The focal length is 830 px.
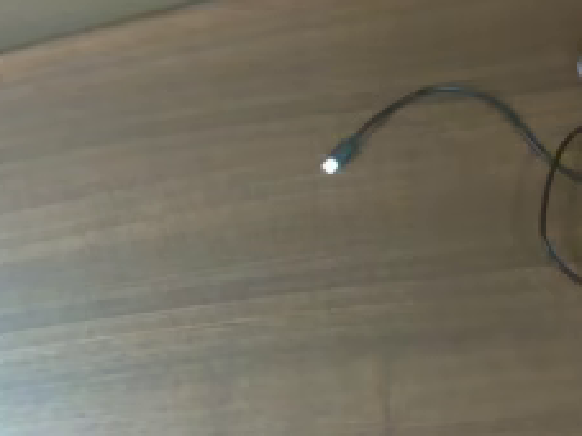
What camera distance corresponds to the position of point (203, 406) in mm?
526

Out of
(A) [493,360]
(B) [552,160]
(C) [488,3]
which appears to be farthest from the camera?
(C) [488,3]

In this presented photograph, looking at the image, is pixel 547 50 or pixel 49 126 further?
pixel 49 126

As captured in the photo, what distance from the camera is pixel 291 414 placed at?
51.3 cm

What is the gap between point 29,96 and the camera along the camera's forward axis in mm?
643

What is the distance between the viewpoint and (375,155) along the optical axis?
1.872ft

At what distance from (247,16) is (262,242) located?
180 millimetres

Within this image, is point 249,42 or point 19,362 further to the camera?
point 249,42

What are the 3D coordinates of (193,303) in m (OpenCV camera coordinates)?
(-0.066, 0.058, 0.553)

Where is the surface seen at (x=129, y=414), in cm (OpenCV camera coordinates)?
(-10.7, 12.9, 53.2)

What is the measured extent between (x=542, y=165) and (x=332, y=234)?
0.461 ft

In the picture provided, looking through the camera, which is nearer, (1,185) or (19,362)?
(19,362)

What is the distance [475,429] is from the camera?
491mm

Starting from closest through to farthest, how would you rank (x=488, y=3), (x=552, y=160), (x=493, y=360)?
(x=493, y=360), (x=552, y=160), (x=488, y=3)

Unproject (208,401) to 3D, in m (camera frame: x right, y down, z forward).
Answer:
(-0.053, 0.119, 0.526)

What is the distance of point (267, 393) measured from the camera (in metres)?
0.521

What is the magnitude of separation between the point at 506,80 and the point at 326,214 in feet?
0.487

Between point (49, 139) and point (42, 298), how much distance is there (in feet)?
0.410

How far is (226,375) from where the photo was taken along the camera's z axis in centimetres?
53.0

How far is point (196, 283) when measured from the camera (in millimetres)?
559

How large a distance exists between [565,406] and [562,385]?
0.040 ft

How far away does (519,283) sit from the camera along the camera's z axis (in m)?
0.520

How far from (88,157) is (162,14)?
0.127 meters
